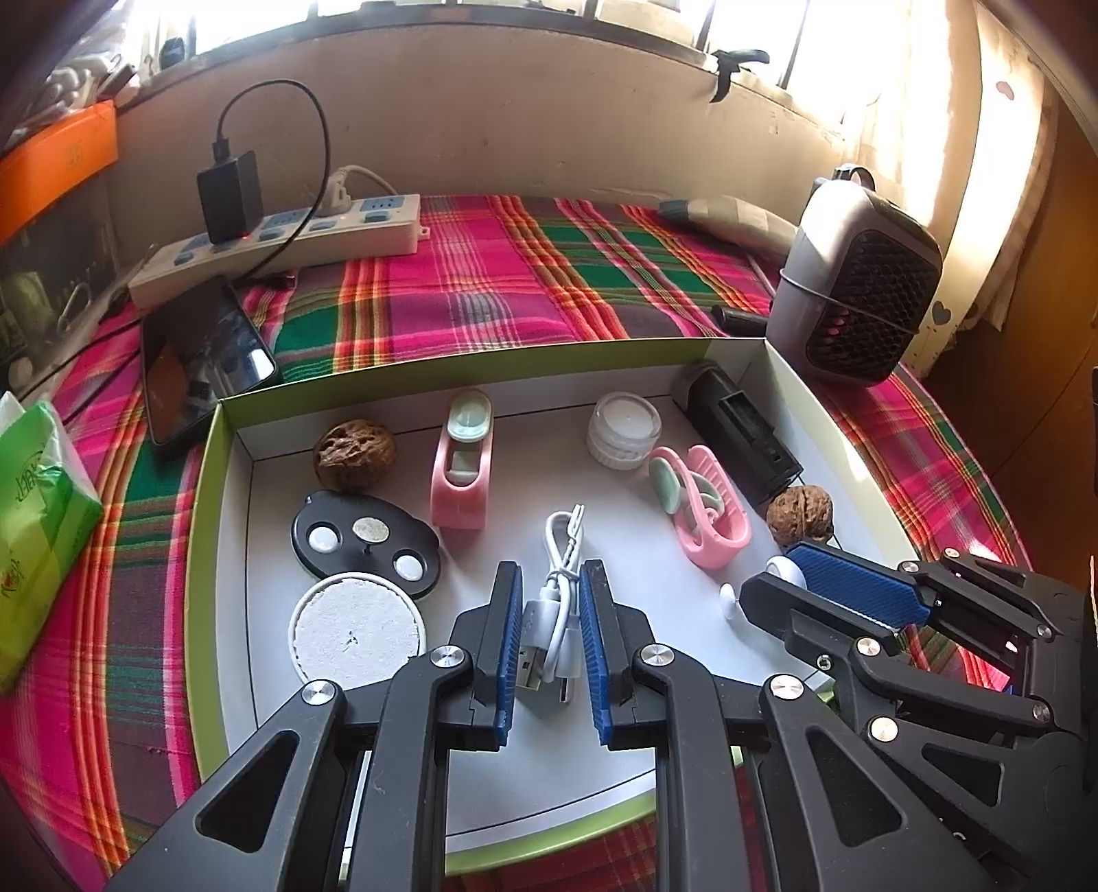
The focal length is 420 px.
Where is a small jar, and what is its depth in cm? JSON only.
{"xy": [623, 431], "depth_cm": 15.4}
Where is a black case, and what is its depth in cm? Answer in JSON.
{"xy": [745, 440], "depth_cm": 16.1}
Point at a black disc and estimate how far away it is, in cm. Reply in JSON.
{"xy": [364, 543], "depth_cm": 11.0}
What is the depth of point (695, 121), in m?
0.349
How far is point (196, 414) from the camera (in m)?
0.141
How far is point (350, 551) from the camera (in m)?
0.106
